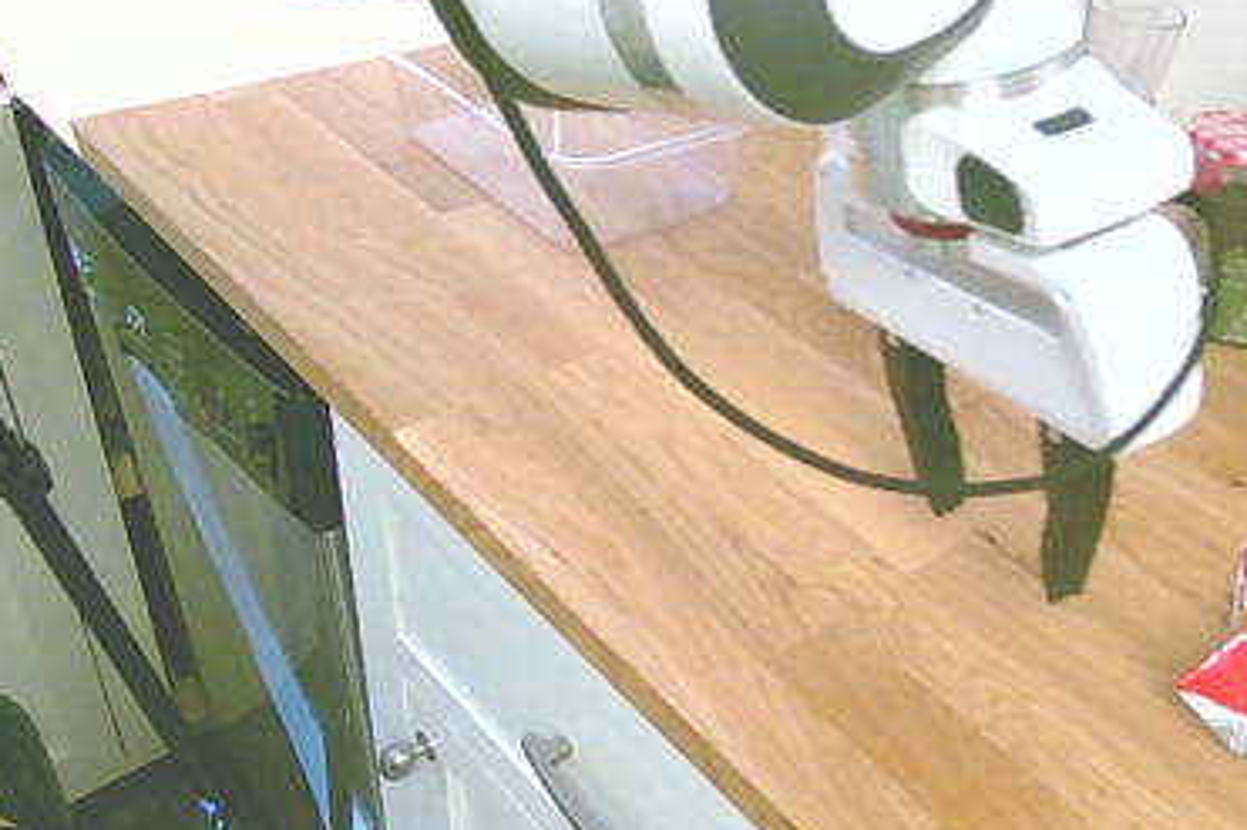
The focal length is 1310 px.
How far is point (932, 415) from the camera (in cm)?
57.8
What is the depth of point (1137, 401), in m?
0.431
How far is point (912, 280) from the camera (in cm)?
51.9
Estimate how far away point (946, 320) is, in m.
0.508
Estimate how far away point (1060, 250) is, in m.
0.418
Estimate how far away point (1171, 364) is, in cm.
43.2
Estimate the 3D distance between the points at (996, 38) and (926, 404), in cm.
19.1
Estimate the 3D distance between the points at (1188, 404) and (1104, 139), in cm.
9.4
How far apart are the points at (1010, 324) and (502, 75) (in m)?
0.195
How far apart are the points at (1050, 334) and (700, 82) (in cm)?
15.5
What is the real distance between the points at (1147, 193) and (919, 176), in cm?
7.6
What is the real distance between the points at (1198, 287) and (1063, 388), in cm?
5.6
